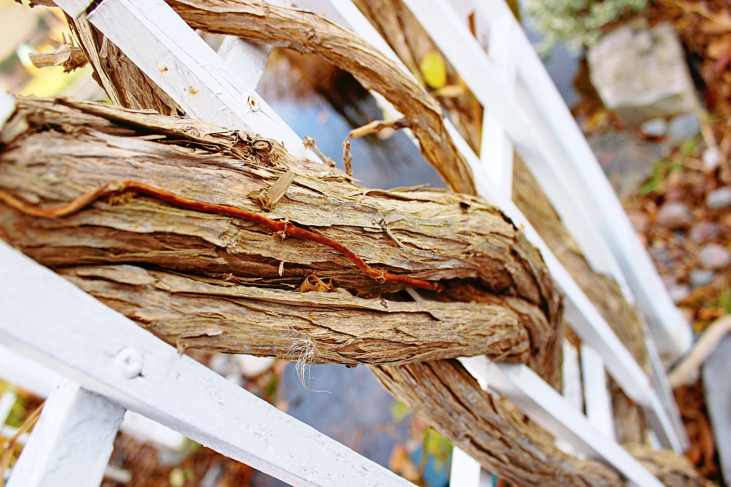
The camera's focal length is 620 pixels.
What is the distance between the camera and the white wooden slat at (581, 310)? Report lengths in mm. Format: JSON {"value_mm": 921}
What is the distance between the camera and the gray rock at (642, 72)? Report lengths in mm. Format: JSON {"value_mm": 1718}
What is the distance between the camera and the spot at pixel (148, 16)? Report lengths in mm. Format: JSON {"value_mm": 517}
